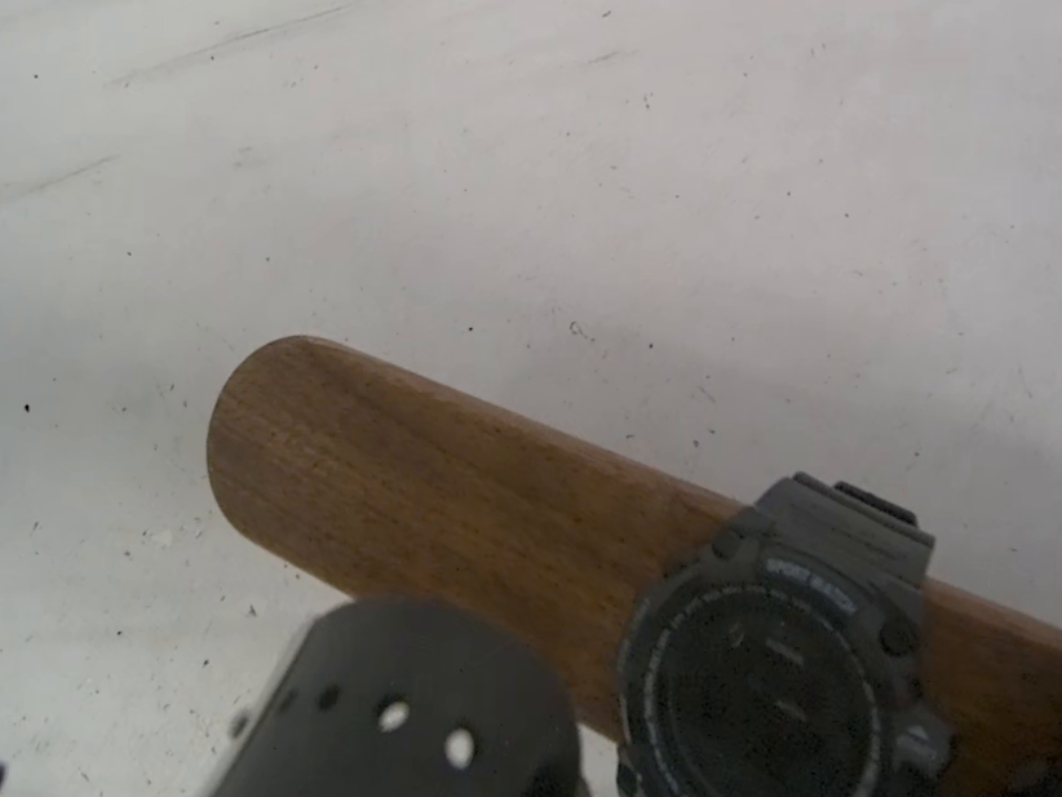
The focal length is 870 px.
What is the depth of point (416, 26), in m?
0.37
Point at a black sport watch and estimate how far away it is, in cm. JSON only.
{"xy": [784, 748], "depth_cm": 13.8}
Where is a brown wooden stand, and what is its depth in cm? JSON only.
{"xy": [397, 485], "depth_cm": 19.2}
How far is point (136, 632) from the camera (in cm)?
28.8
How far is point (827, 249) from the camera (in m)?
0.27
